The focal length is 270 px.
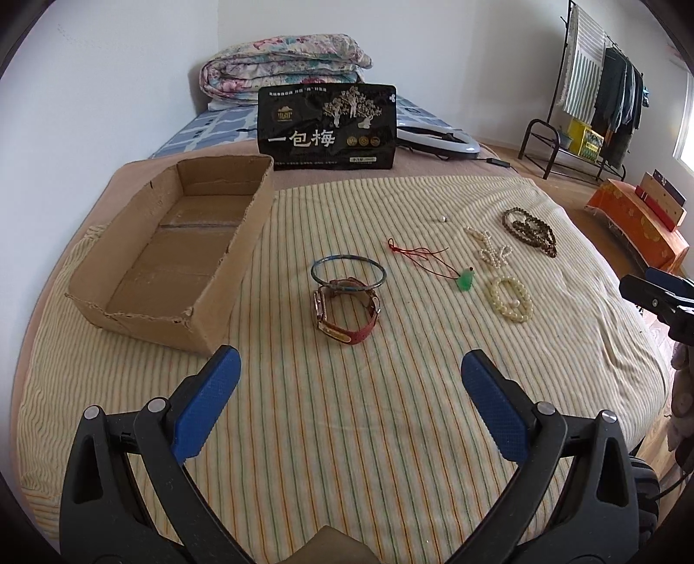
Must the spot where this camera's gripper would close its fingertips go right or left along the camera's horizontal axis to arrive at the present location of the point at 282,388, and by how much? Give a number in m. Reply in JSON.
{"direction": "left", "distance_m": 0.049}

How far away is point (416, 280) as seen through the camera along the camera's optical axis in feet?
0.874

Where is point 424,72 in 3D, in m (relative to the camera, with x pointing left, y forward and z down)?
(-0.497, 1.320, -1.303)

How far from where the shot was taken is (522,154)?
1598 millimetres

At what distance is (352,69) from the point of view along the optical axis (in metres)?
0.914

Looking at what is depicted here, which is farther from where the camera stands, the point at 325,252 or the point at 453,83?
the point at 453,83

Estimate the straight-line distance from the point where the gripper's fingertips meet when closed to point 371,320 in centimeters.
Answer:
9.1

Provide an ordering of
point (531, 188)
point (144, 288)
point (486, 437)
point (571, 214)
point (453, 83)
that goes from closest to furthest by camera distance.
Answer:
point (486, 437) < point (144, 288) < point (531, 188) < point (571, 214) < point (453, 83)

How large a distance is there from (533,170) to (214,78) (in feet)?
6.680

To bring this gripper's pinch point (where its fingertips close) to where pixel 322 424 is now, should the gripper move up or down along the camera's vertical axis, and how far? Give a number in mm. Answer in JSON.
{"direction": "down", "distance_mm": 73}

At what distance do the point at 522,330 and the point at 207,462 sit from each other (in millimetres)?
305

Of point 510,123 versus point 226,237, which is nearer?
point 226,237

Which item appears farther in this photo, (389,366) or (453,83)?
(453,83)

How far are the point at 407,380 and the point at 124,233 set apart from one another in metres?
0.341

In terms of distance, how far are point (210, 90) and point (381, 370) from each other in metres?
1.211

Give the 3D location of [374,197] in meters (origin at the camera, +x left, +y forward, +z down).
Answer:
(-0.038, 0.370, -0.108)

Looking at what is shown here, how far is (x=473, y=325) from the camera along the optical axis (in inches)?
9.09

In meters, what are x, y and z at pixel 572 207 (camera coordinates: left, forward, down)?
(-1.411, 1.197, -0.418)

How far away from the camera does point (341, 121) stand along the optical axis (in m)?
0.399

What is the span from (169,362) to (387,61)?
1.787m

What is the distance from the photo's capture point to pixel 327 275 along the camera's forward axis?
0.264 m

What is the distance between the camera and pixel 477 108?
60.20 inches

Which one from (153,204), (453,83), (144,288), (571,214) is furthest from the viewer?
(453,83)

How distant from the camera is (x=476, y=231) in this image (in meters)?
0.327

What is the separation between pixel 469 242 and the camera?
0.315 meters

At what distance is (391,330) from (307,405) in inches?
3.76

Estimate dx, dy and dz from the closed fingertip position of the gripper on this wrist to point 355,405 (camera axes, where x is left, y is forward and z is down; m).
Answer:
(-0.006, 0.049, 0.062)
